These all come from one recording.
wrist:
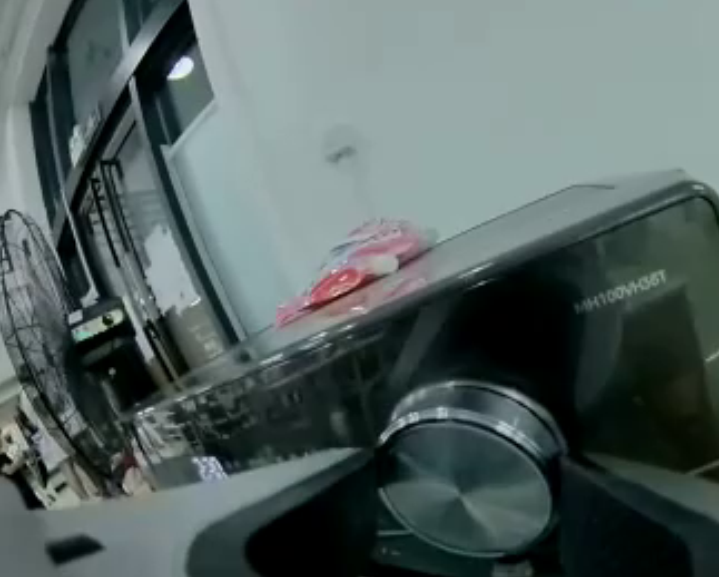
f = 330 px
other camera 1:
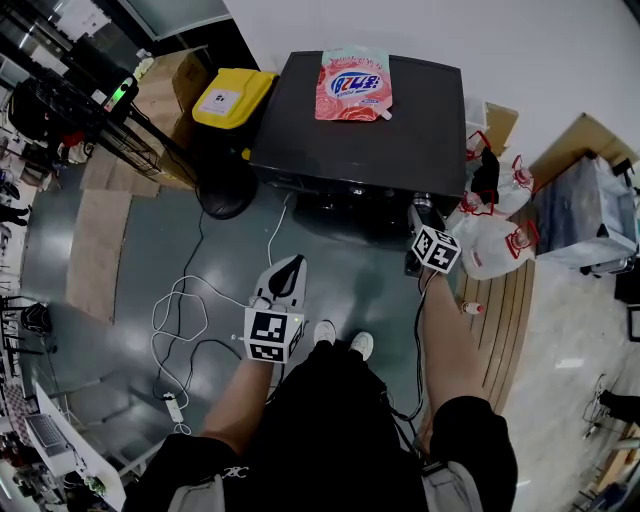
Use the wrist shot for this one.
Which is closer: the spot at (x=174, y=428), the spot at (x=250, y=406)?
The spot at (x=250, y=406)
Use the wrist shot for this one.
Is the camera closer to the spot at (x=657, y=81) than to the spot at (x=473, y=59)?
Yes
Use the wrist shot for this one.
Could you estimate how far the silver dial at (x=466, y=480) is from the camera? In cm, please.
Roughly 8.6cm
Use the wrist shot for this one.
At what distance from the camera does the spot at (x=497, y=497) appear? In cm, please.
Roughly 8.2cm
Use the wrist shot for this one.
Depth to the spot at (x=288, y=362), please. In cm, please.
Roughly 12.6cm
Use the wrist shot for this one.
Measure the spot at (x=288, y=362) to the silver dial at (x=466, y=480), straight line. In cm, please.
Roughly 7.3cm
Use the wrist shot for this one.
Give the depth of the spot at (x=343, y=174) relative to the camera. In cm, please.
Roughly 99.0cm
